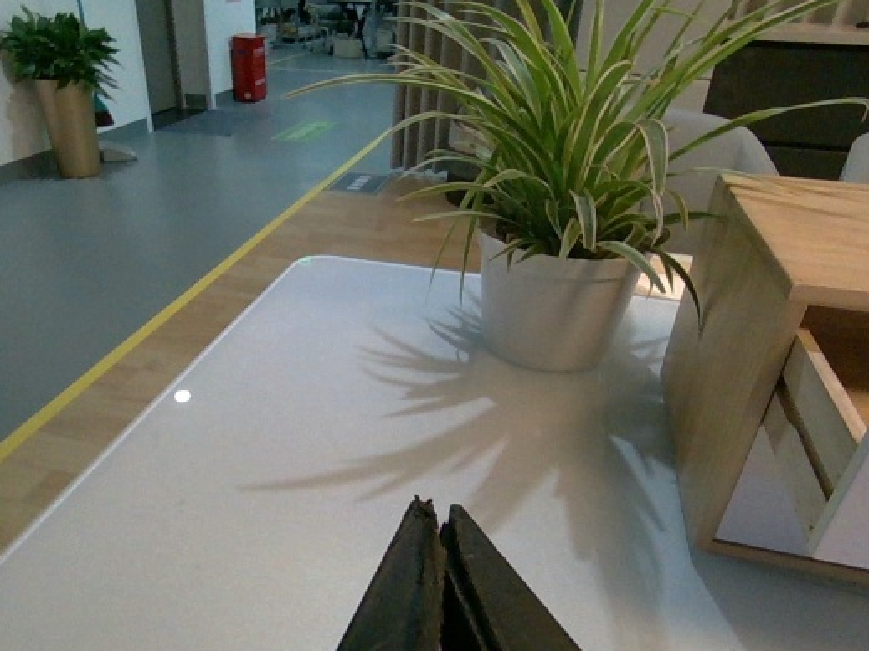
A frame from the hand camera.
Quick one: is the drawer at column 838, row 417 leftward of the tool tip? No.
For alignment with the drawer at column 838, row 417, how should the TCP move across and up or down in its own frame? Right by 8.3 in, down by 4.0 in.
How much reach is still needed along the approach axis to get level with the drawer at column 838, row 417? 7.3 in.
